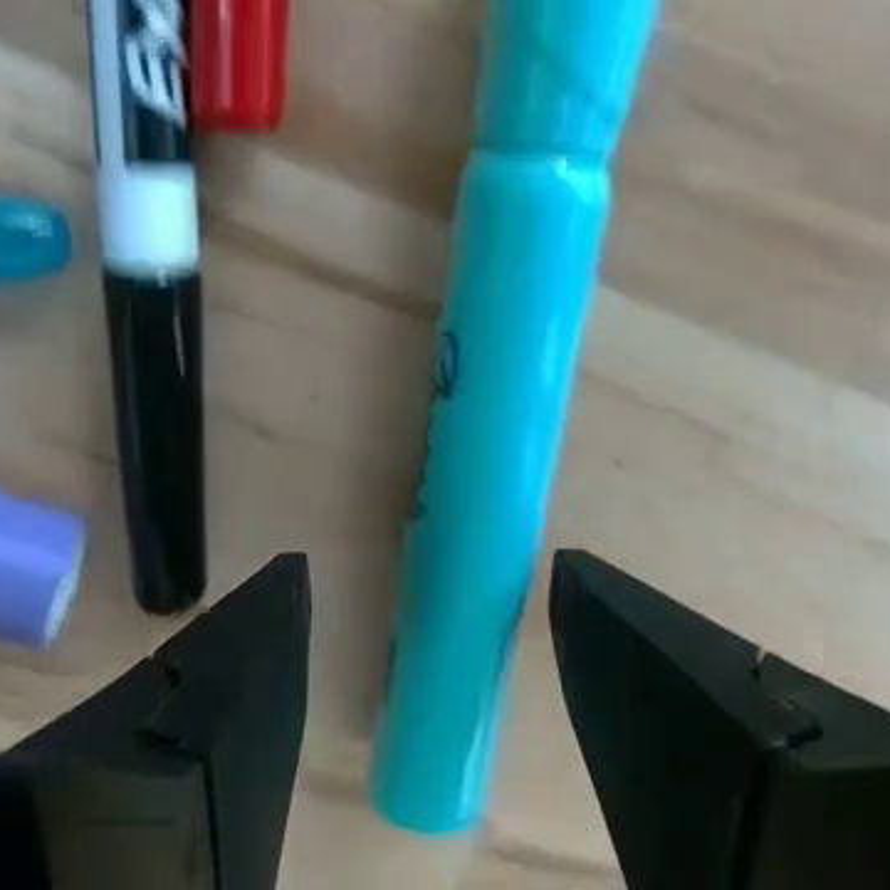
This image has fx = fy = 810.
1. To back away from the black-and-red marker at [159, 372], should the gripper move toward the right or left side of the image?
right
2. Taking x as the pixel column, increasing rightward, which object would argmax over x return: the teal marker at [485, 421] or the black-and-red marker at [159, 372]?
the teal marker
